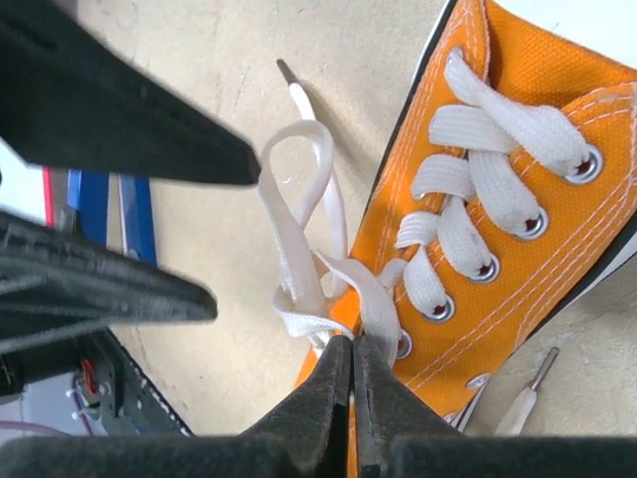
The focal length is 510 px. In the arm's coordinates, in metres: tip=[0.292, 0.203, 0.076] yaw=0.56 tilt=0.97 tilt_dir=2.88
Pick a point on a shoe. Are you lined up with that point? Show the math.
Shoe: at (578, 100)
Spot straight below the gripper: (476, 301)
Offset right in the image ≈ 0.053 m
Offset up in the image ≈ 0.065 m
Image right, in the arm's axes = (cos(yaw), sin(yaw)) = (cos(0.56), sin(0.56)) = (0.847, 0.531)
Image up, in the arm's axes = (-sin(yaw), cos(yaw)) = (-0.531, 0.847)
Move = offset right × image right + offset up × image up = 0.053 × (0.847, 0.531) + 0.065 × (-0.531, 0.847) = (0.010, 0.083) m
New position = tip + move = (0.292, 0.203) + (0.010, 0.083) = (0.302, 0.286) m
Distance to move = √(0.010² + 0.083²) = 0.084 m
Lined up (within 0.02 m)? 0.084 ≥ 0.02, so no
